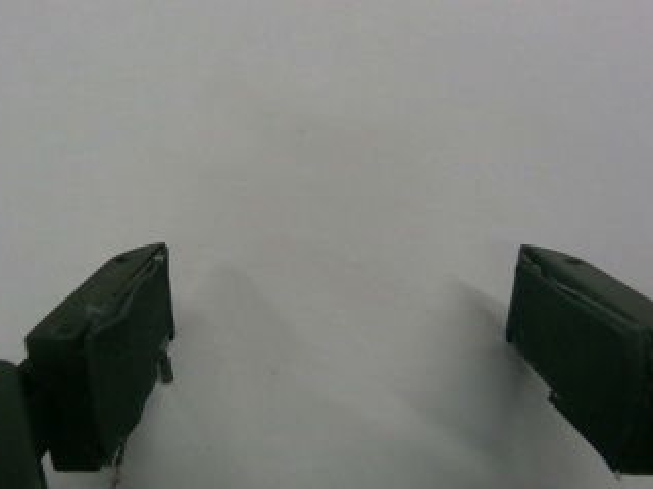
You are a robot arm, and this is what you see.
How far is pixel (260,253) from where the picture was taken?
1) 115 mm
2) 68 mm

1

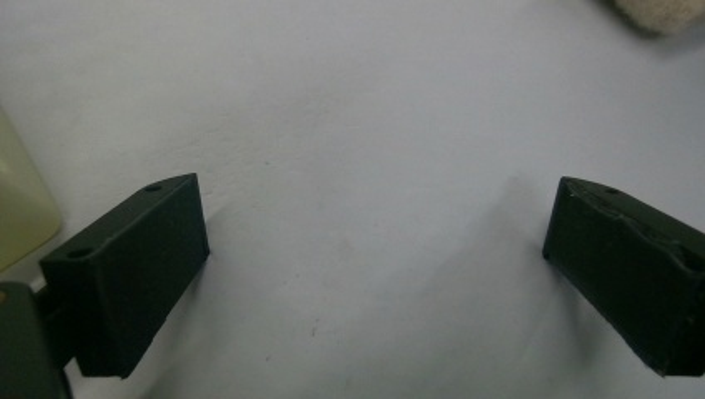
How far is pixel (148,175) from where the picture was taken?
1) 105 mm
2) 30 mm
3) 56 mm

1

